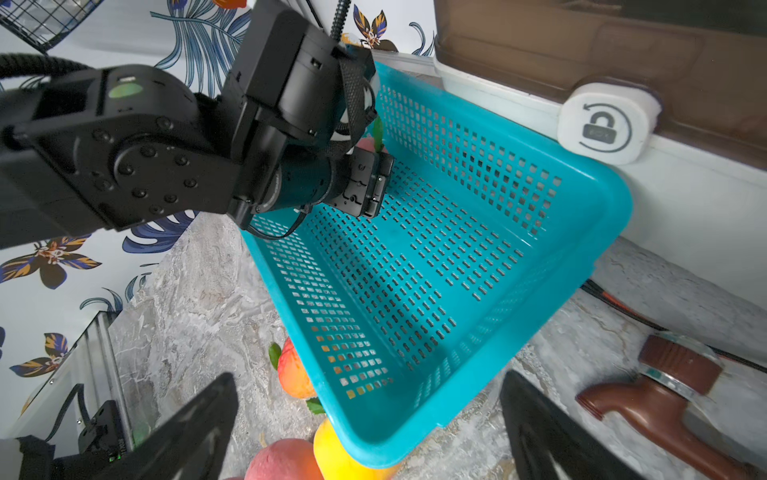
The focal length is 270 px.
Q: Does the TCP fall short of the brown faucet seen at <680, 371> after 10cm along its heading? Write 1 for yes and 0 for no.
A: 0
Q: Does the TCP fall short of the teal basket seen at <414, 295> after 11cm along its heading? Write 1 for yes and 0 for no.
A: 1
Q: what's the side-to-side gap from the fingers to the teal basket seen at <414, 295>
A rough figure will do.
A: right by 5cm
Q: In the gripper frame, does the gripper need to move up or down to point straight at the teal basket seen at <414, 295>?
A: down
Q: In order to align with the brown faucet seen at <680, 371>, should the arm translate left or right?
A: right
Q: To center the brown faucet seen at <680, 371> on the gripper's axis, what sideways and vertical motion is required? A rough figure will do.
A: right by 21cm, down by 7cm
